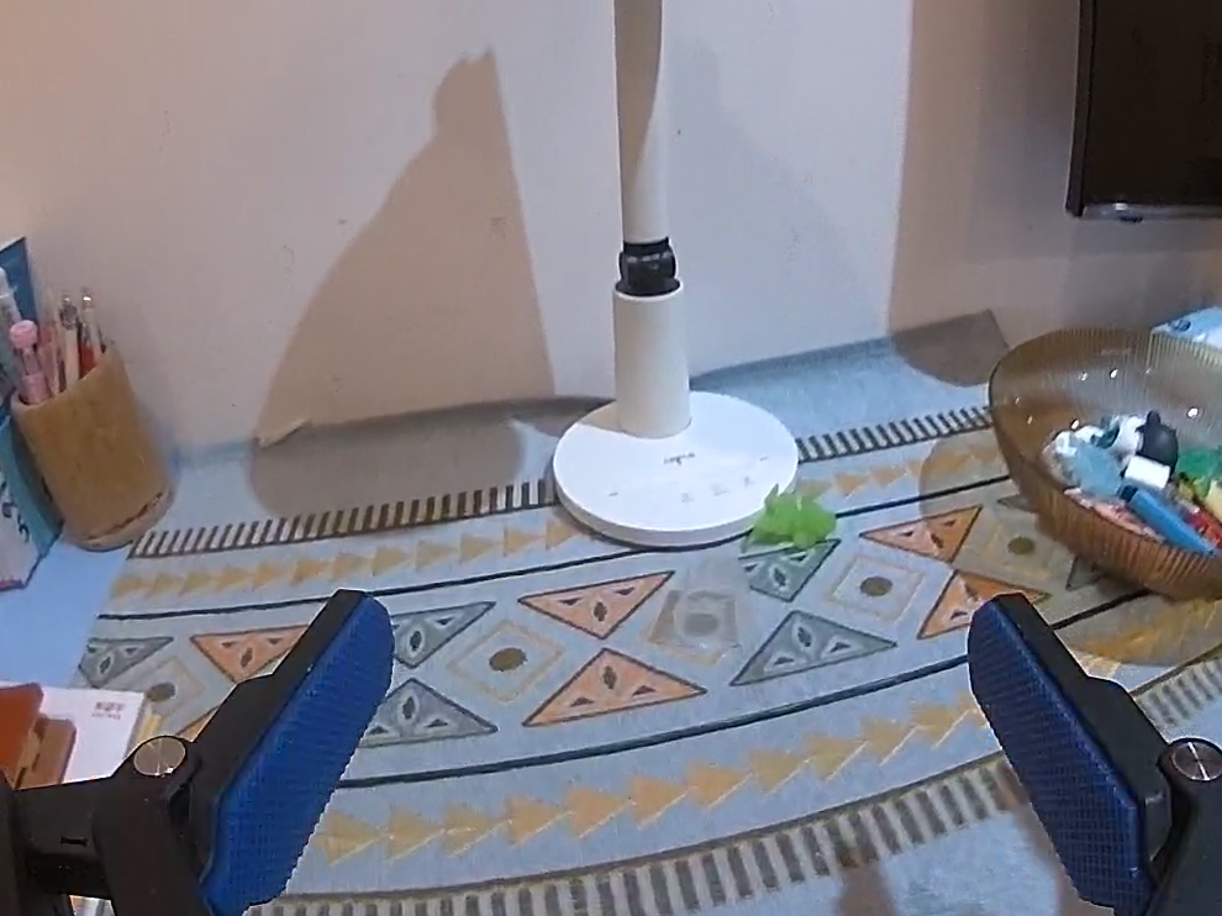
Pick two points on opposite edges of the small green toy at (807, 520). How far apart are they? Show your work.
Actual size ≈ 4.3 cm
Opposite edges: (760, 516), (835, 523)
Size in the image = √((835 − 760)² + (523 − 516)²) = 75 px
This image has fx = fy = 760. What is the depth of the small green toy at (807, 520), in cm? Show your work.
Distance = focal length × actual size / size in the image = 760 × 4.3 / 75 = 43.6 cm
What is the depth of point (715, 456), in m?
0.481
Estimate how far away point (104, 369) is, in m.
0.399
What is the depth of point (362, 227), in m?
0.474
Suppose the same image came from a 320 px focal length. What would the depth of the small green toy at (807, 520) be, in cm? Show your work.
Distance = focal length × actual size / size in the image = 320 × 4.3 / 75 = 18.3 cm
